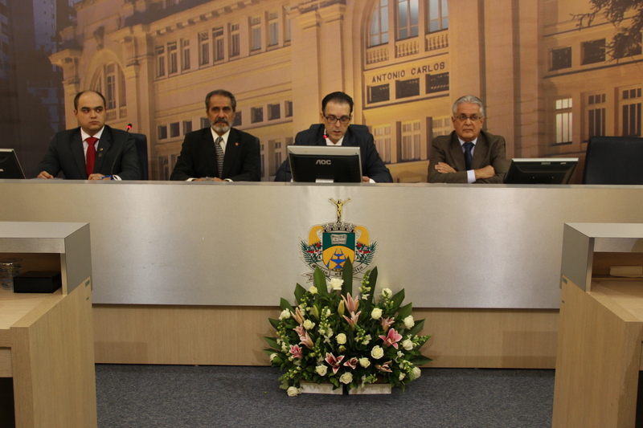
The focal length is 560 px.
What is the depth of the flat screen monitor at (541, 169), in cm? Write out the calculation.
Endpoints: (507, 171), (574, 170)
True size ≈ 28.9 cm
Apparent size = √((574 − 507)² + (171 − 170)²) = 67 px
Depth = focal length × true size / apparent size = 560 × 28.9 / 67 = 241.6 cm
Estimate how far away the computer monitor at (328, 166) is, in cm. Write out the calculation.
Endpoints: (289, 163), (361, 163)
True size ≈ 30.1 cm
Apparent size = 361 − 289 = 72 px
Depth = focal length × true size / apparent size = 560 × 30.1 / 72 = 234.1 cm
